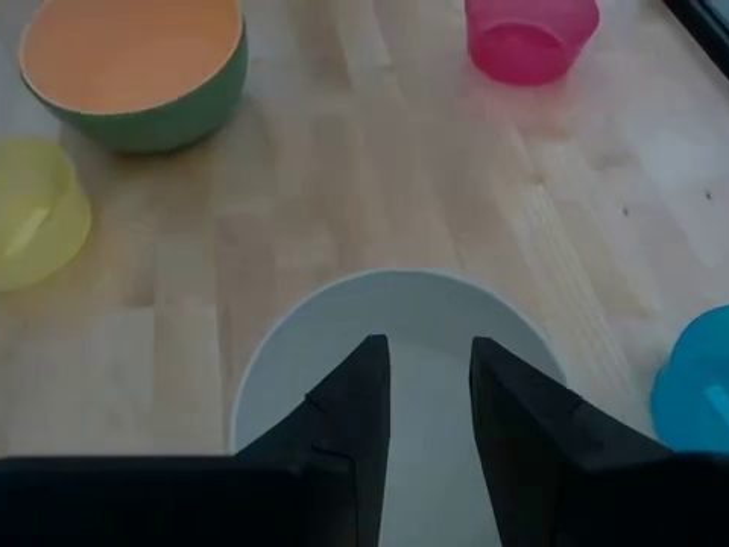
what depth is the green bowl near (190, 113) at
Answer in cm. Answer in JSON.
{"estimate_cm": 37.5}

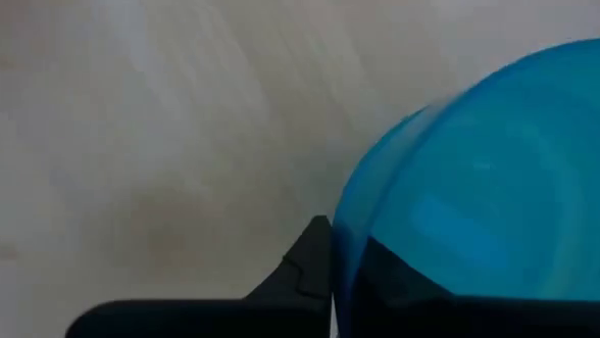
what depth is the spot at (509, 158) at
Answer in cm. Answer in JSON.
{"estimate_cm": 13.6}

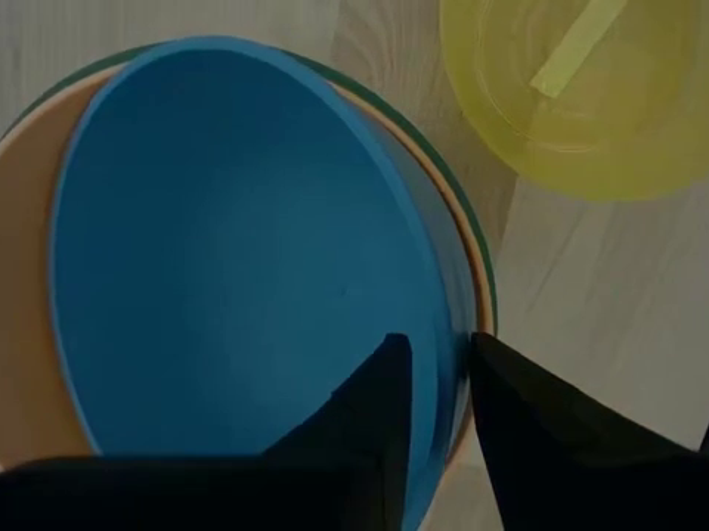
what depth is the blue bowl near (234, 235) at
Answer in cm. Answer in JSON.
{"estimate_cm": 15.9}

